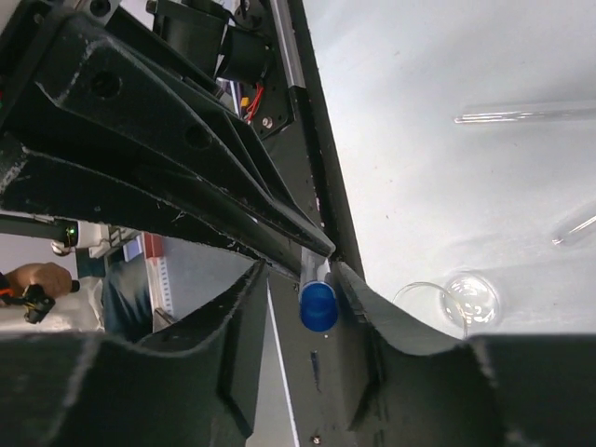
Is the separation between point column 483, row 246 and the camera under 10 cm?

Nope.

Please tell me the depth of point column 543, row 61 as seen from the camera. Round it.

25 cm.

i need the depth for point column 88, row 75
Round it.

9 cm.

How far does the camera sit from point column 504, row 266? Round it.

28 cm.

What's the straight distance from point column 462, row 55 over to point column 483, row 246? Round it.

16 cm.

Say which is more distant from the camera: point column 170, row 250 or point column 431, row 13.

Point column 170, row 250.

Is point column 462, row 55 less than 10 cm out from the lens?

Nope.

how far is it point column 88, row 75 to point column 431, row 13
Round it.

31 cm.

